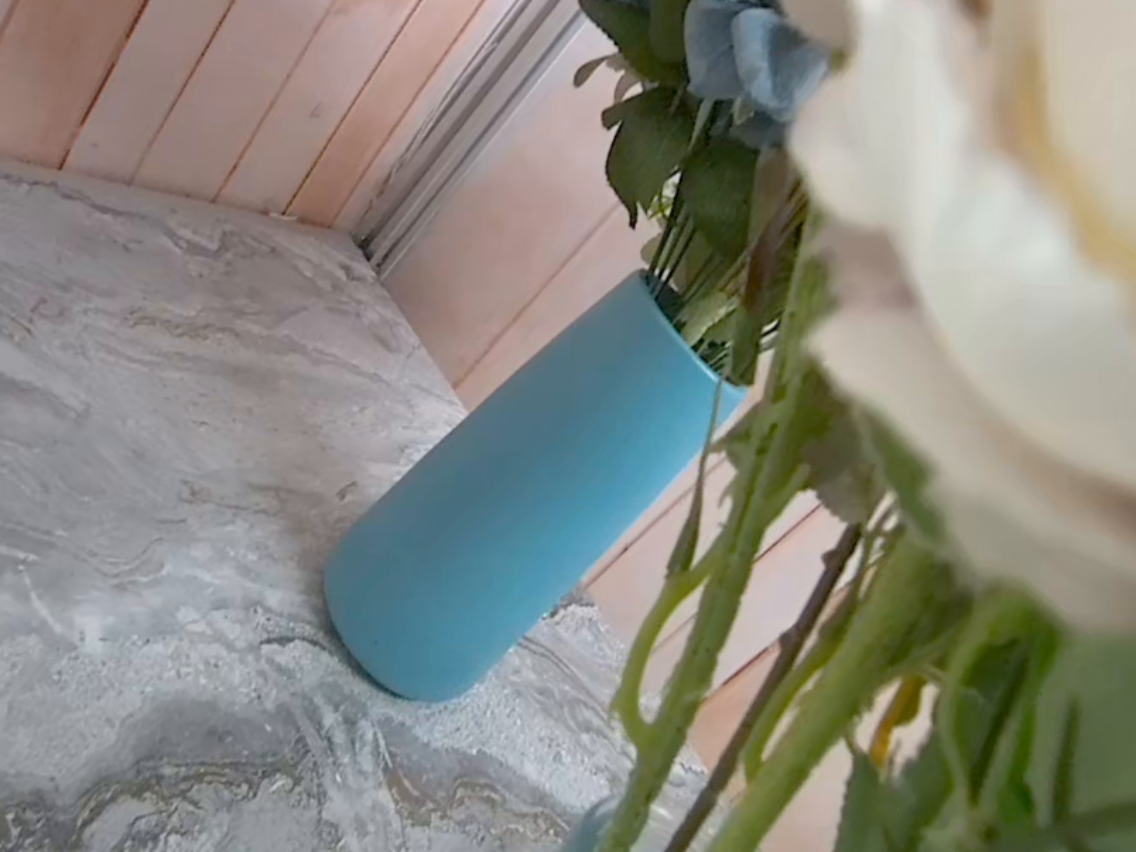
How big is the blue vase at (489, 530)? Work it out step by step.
Real span ≈ 21.0 cm
Opposite edges: (355, 660), (685, 343)
Apparent span = sqrt((685 - 355)^2 + (660 - 343)^2) = 458 px
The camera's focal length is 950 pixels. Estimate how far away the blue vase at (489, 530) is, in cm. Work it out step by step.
Depth = focal length * real span / apparent span = 950 * 21.0 / 458 = 43.6 cm
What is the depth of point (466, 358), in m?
0.80
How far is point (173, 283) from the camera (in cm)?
55.7
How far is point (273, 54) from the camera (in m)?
0.63
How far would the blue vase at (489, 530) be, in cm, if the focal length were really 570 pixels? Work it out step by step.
Depth = focal length * real span / apparent span = 570 * 21.0 / 458 = 26.1 cm
